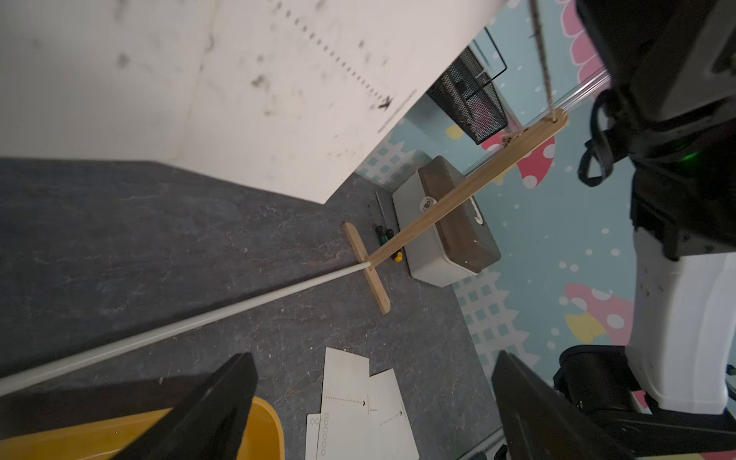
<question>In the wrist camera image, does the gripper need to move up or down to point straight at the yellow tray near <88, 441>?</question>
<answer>The answer is down.</answer>
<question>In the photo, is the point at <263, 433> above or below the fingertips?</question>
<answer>In the photo, the point at <263, 433> is below the fingertips.</answer>
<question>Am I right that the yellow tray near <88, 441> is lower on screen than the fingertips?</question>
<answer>Yes.</answer>
